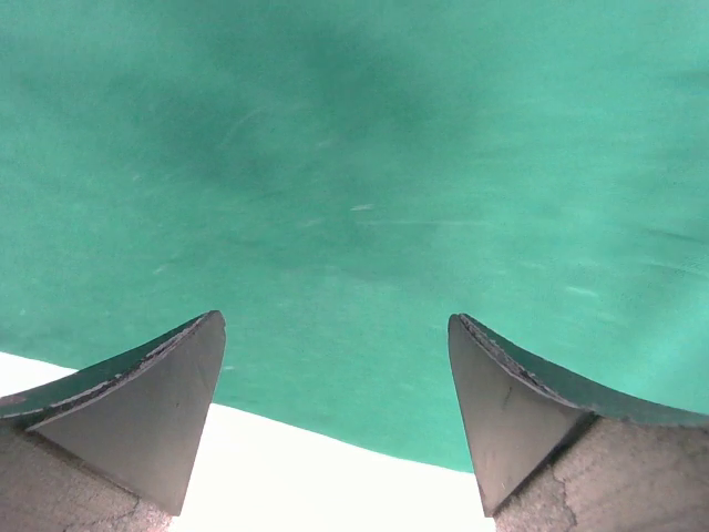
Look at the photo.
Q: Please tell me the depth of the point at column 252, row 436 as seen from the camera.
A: 30.1 centimetres
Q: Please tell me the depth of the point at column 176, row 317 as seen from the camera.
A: 23.2 centimetres
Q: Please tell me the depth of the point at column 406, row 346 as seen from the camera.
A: 24.0 centimetres
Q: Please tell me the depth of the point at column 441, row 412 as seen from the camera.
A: 25.9 centimetres
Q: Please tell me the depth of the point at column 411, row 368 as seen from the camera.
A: 24.6 centimetres
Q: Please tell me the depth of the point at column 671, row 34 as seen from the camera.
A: 15.8 centimetres
